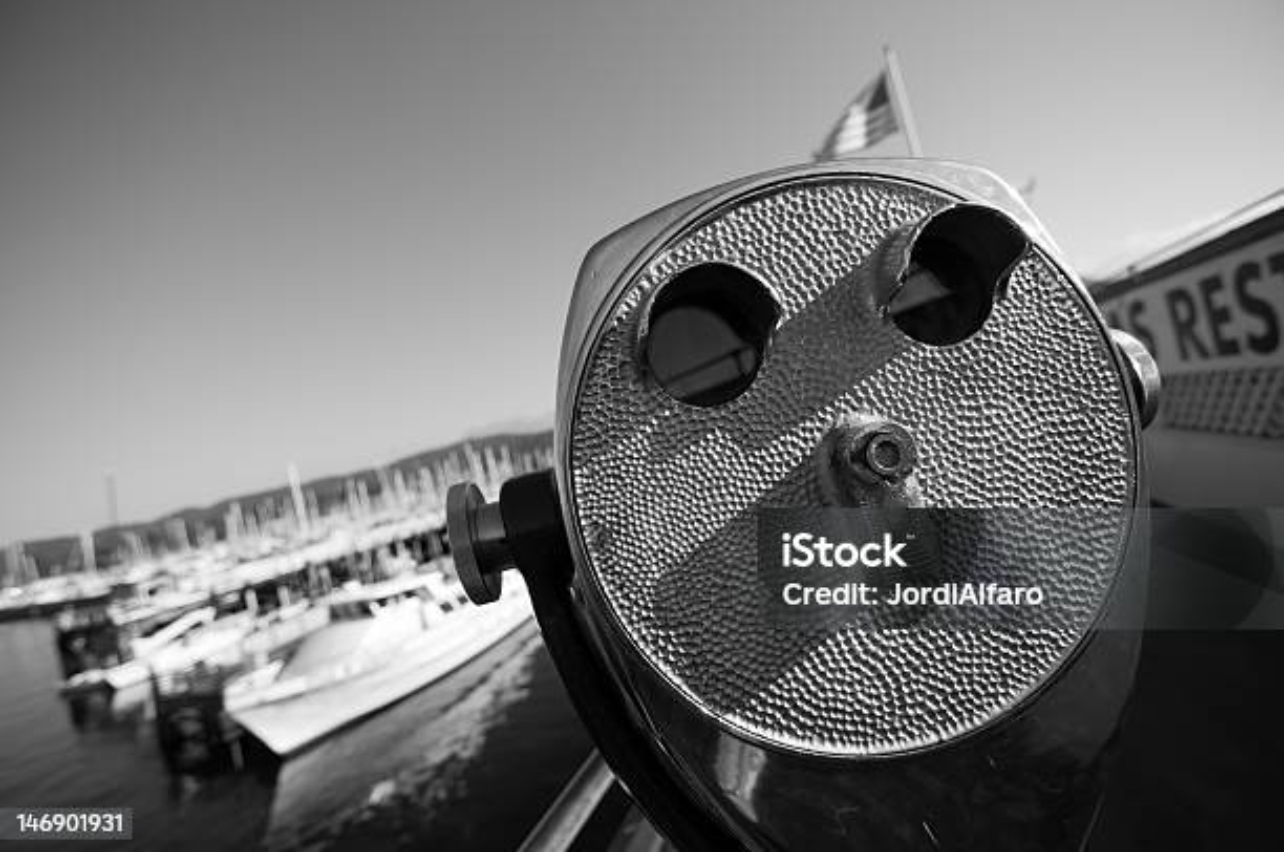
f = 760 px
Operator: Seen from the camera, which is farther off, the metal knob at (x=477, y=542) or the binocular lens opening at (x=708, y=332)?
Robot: The metal knob.
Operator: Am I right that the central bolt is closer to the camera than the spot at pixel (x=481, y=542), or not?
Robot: Yes.
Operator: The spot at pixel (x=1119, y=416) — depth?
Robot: Around 12.8 in.
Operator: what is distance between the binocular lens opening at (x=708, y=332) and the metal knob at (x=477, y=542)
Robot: Around 6.7 in.
